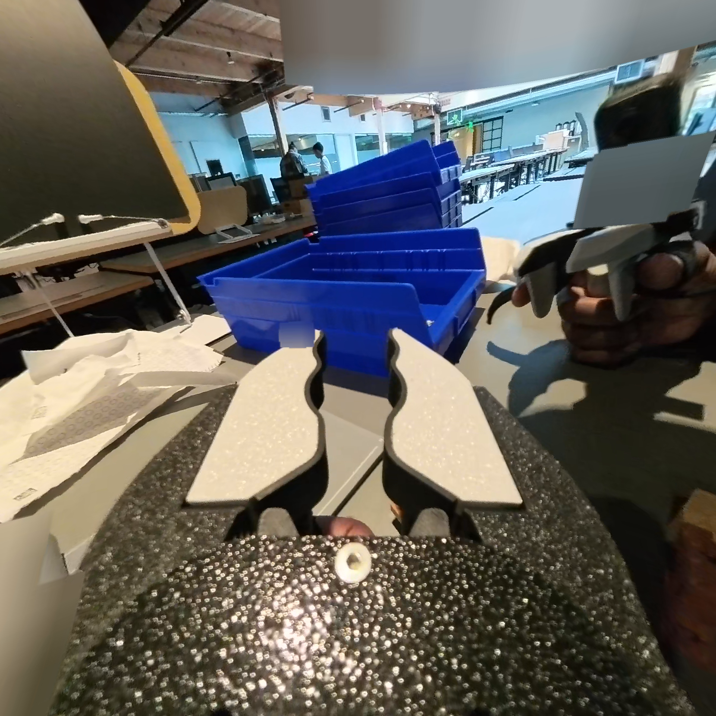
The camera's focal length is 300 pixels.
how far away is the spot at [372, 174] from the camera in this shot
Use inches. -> 23.3 in
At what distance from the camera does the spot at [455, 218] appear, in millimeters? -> 681 mm
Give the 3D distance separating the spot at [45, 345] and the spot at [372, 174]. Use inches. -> 63.9 in
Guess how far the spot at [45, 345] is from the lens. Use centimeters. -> 133.0 cm
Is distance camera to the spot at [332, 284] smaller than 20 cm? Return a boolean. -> false
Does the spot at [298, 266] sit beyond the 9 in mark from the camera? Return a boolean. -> true
